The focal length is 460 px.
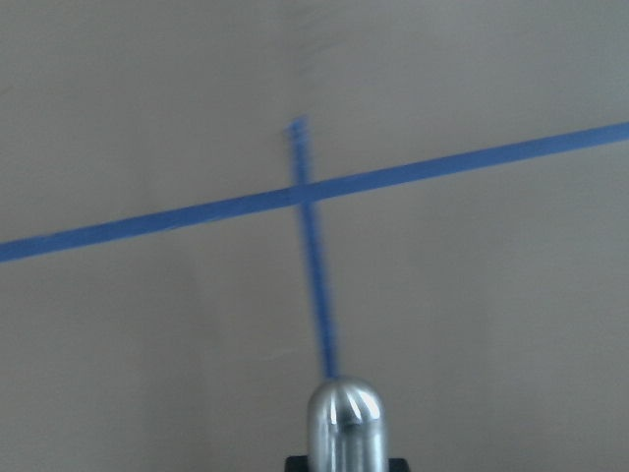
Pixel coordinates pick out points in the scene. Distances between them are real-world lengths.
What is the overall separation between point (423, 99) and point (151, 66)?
0.475 ft

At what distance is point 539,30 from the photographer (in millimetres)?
255

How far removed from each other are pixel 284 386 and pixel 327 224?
89mm

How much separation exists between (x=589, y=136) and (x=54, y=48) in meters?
0.293

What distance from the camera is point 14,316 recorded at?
0.764 feet

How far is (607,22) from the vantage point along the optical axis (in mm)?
259

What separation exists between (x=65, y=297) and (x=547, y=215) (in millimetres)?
263

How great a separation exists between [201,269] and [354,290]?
0.081 metres

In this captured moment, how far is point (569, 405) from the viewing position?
0.846 ft

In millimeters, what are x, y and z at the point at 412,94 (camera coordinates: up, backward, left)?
(78, -248, -53)

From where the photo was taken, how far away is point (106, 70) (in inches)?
9.31

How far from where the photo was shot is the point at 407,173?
0.248 meters

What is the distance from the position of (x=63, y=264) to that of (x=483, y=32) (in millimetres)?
256

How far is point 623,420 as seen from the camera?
0.858 feet

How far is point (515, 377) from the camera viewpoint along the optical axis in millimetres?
255

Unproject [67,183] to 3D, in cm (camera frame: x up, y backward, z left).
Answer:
(2.8, -23.5, 12.7)

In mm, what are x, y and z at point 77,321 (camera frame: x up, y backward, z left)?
(-42, -235, 122)

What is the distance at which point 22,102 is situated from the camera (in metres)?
0.233
